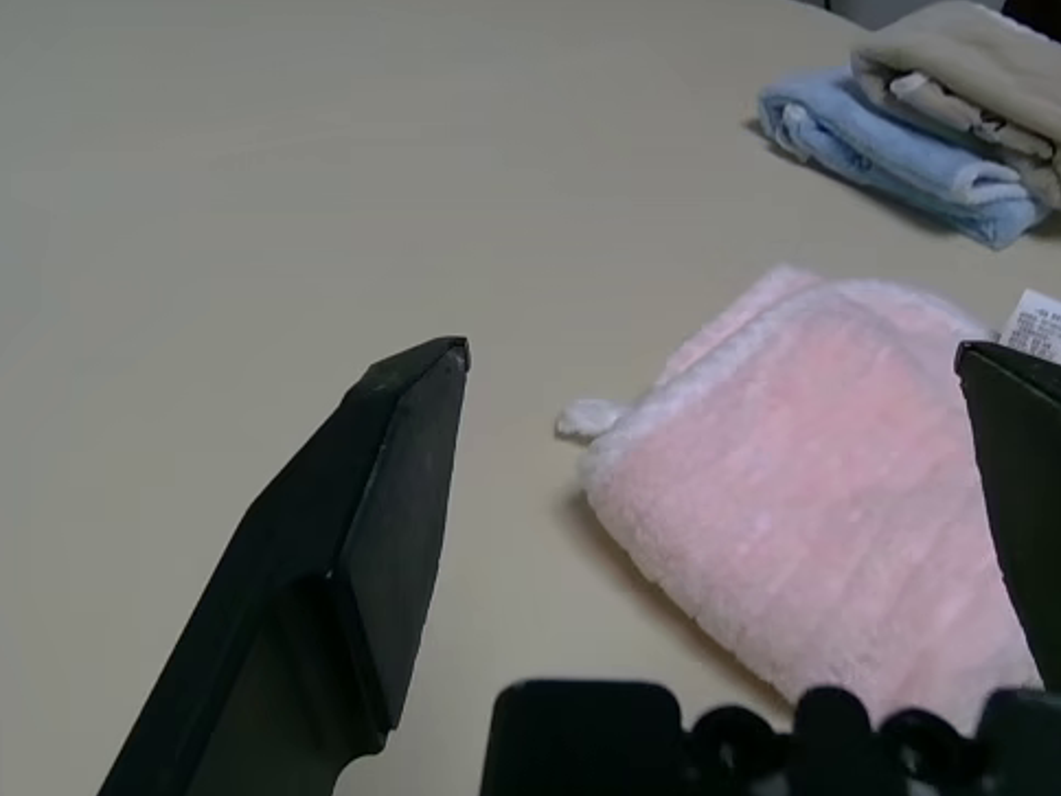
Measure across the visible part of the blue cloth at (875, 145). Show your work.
True size: about 16.0 cm
Endpoints: (775, 84), (1020, 234)
Size in pixels = sqrt((1020 - 775)^2 + (234 - 84)^2) = 287 px
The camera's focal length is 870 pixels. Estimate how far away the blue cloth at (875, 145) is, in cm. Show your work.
Distance from the camera = focal length * true size / size in pixels = 870 * 16.0 / 287 = 48.5 cm
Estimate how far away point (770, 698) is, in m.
0.226
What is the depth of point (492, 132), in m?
0.490
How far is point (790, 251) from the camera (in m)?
0.425
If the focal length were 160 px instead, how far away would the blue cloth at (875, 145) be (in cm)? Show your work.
Distance from the camera = focal length * true size / size in pixels = 160 * 16.0 / 287 = 8.9 cm
